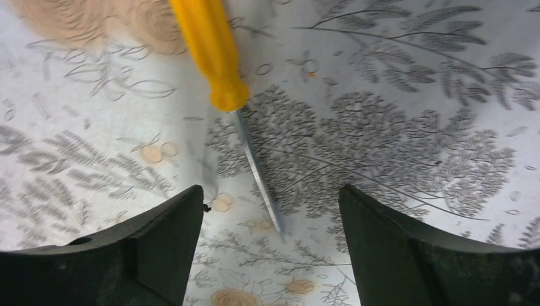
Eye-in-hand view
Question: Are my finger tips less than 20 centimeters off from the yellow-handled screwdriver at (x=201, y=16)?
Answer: Yes

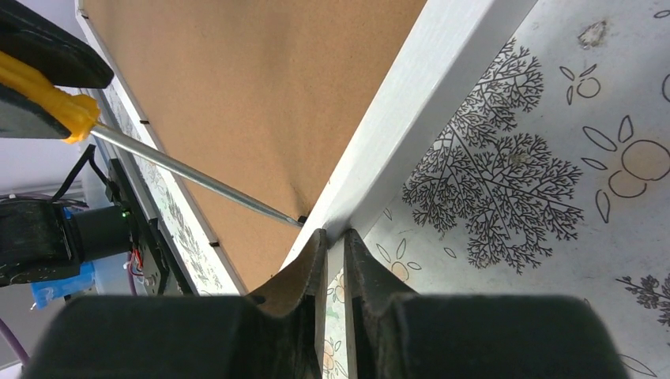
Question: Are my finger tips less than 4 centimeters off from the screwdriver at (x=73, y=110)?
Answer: No

